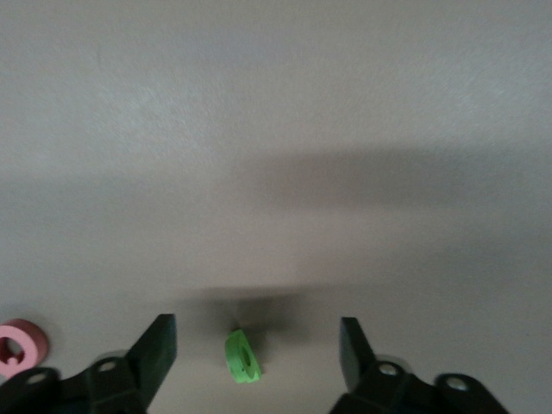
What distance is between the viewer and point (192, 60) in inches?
6.60

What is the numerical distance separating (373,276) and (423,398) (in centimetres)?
8.8

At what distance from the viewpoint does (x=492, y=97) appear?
0.550ft

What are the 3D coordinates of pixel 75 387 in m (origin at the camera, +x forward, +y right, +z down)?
(0.105, -0.064, 0.056)

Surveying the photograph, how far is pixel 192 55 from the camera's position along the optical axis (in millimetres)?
167

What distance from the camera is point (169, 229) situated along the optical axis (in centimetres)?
18.4

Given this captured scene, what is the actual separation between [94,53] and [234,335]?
0.166 meters

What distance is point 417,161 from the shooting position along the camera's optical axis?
6.87 inches

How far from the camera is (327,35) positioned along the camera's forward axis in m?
0.164

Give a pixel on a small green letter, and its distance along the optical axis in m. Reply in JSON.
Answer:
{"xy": [242, 355], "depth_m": 0.185}

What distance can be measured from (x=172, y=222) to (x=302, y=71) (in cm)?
10.5

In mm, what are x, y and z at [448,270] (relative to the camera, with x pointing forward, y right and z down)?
(185, 95, 33)

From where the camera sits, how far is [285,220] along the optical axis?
0.182m

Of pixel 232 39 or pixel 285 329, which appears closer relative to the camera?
pixel 232 39

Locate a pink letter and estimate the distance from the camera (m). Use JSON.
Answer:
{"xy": [18, 345], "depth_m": 0.198}

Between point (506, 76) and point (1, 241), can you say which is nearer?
point (506, 76)

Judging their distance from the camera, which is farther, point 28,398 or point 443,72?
point 443,72

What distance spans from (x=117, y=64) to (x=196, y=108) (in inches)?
1.78

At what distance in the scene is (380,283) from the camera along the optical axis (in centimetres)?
18.7
